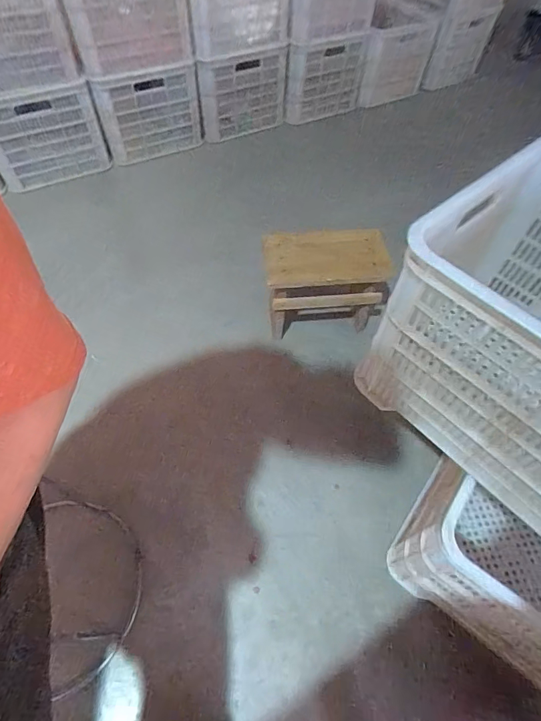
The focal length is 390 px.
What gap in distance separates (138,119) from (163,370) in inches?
44.01

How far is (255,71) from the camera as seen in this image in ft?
5.558

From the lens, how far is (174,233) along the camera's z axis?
1619 mm

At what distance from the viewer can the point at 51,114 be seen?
1.391 metres

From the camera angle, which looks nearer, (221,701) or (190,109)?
(221,701)

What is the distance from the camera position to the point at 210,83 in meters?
1.521

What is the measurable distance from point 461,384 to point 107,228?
60.21 inches

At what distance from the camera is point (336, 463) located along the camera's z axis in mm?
965

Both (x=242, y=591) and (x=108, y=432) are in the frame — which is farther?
(x=108, y=432)

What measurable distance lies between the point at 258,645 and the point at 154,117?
5.947 ft

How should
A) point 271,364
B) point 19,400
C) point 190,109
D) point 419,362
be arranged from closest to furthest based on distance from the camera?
point 19,400 < point 419,362 < point 271,364 < point 190,109

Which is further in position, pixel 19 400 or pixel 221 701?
pixel 221 701

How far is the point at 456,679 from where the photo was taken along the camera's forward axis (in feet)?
2.368

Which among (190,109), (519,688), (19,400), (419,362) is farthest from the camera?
(190,109)

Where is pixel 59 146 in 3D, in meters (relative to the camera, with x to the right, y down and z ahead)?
(-0.815, -0.825, 1.487)

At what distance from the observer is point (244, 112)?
1695 millimetres

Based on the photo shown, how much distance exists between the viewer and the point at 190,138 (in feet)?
5.541

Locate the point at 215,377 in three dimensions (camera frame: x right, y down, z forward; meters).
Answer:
(-0.154, 0.048, 1.076)

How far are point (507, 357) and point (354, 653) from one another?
66.0 cm

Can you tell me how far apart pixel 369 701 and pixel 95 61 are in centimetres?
185.5

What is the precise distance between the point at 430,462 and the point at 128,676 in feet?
2.547

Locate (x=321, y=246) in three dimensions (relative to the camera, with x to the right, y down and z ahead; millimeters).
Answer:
(135, -302, 1018)

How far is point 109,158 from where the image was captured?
151.5 cm
